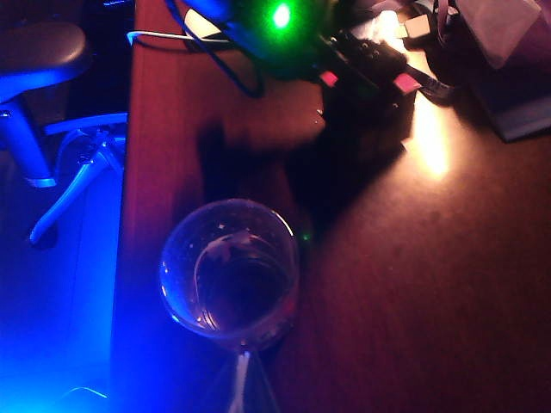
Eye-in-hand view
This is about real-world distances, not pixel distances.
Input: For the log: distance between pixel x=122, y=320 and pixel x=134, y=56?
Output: roughly 284 millimetres
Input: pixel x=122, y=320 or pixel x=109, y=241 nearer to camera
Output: pixel x=122, y=320
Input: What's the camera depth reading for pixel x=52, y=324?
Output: roughly 1080 millimetres
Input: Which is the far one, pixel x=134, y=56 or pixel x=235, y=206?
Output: pixel x=134, y=56
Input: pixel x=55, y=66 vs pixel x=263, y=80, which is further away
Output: pixel x=55, y=66
